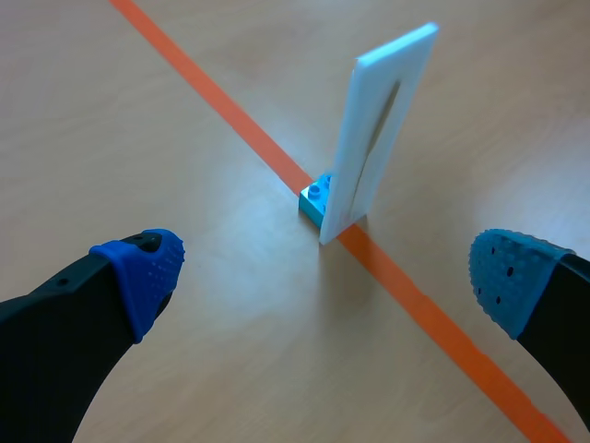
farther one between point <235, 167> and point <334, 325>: point <235, 167>
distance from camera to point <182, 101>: 30.6 cm
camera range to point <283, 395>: 20.9 cm
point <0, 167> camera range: 26.7 cm
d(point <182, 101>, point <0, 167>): 14.4 cm
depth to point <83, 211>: 25.5 cm
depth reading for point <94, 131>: 28.7 cm
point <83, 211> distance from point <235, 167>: 11.2 cm
